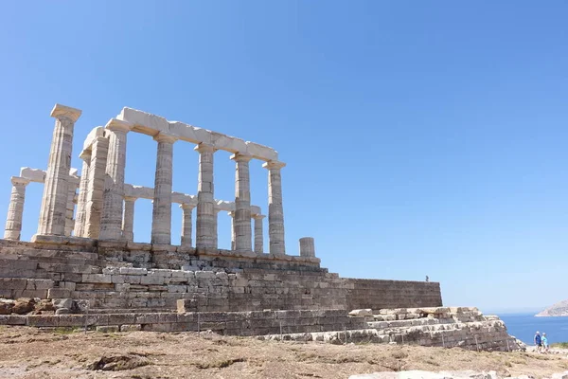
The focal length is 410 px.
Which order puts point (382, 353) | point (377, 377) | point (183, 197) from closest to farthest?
1. point (377, 377)
2. point (382, 353)
3. point (183, 197)

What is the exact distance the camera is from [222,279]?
62.0 ft

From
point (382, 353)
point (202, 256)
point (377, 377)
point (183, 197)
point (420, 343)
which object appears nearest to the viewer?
point (377, 377)

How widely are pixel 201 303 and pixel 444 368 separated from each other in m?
9.67

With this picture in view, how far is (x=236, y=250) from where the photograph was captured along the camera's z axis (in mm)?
23891

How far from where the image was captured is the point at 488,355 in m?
14.4

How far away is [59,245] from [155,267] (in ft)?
13.6

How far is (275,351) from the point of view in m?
10.3

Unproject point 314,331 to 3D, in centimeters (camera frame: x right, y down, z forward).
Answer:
(120, 553, 1600)

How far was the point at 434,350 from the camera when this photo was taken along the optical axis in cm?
1371

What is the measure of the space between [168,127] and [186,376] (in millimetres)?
17876

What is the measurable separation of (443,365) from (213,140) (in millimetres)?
18299

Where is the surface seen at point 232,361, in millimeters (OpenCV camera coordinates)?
(-1112, 3703, 8820)

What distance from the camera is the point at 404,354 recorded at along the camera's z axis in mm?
11688

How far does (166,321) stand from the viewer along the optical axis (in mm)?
12641

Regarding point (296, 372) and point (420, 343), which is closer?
point (296, 372)

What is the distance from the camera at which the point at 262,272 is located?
20969 millimetres

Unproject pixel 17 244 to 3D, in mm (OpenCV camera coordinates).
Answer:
(-10154, 2110, 15594)

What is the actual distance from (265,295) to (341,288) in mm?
6236

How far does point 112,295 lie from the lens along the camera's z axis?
1566cm

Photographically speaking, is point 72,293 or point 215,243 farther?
point 215,243

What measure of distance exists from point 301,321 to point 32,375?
10267 millimetres

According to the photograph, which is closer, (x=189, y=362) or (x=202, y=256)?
(x=189, y=362)
